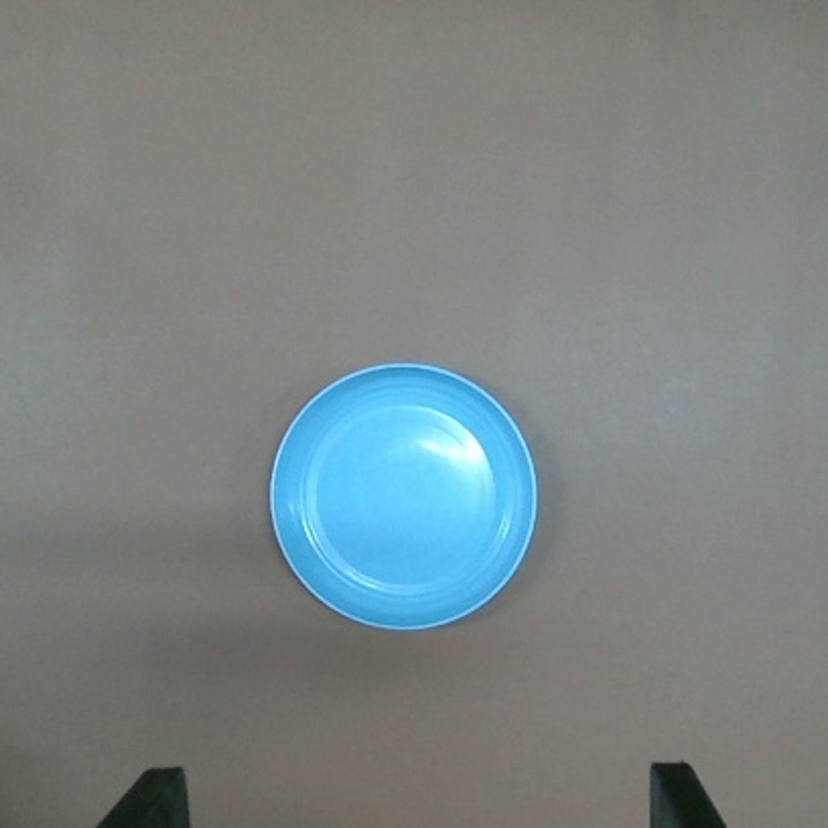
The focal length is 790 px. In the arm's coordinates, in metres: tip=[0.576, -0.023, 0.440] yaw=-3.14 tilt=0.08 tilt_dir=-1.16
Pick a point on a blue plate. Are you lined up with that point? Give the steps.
Blue plate: pixel (402, 481)
Spot straight below the gripper: (472, 543)
Gap right in the image ≈ -0.052 m
Gap up in the image ≈ 0.048 m
Image right, in the arm's axes = (cos(yaw), sin(yaw)) = (cos(-3.14), sin(-3.14)) = (-1.000, -0.002)
Image up, in the arm's axes = (-sin(yaw), cos(yaw)) = (0.002, -1.000)
Move = gap right · image right + gap up · image up = -0.052 · (-1.000, -0.002) + 0.048 · (0.002, -1.000) = (0.052, -0.048) m
New position = tip + move = (0.576, -0.023) + (0.052, -0.048) = (0.628, -0.071) m
Length of the move = √(0.052² + (-0.048)²) = 0.071 m
Lined up (within 0.02 m)? 0.071 ≥ 0.02, so no
